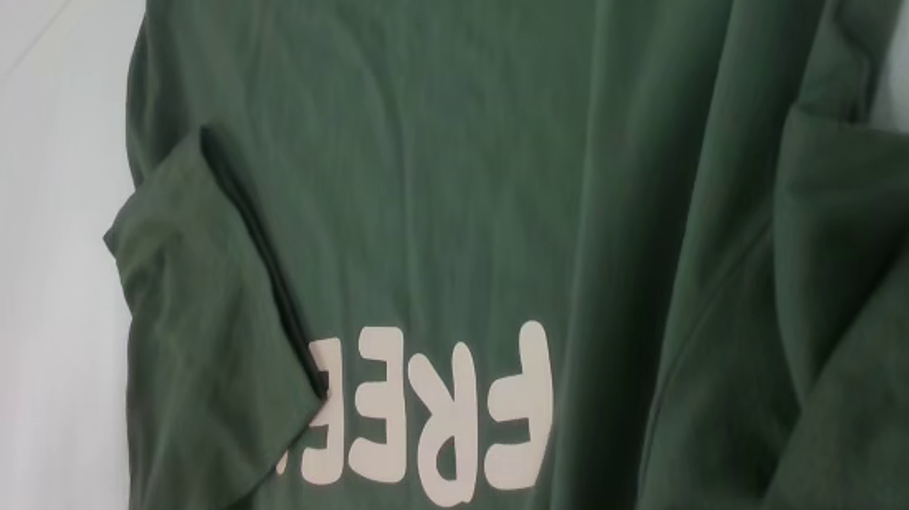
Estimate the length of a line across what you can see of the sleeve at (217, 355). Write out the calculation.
Physical size ≈ 18.1 cm
Edges: (206, 130), (225, 508)
Size in pixels = sqrt((225 - 206)^2 + (508 - 130)^2) = 378 px
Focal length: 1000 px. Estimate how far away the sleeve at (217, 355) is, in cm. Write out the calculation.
Depth = focal length * physical size / size in pixels = 1000 * 18.1 / 378 = 47.9 cm
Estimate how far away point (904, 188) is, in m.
0.21
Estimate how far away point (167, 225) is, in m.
0.49
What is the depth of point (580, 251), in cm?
26.6
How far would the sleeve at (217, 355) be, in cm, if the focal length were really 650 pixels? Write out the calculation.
Depth = focal length * physical size / size in pixels = 650 * 18.1 / 378 = 31.1 cm
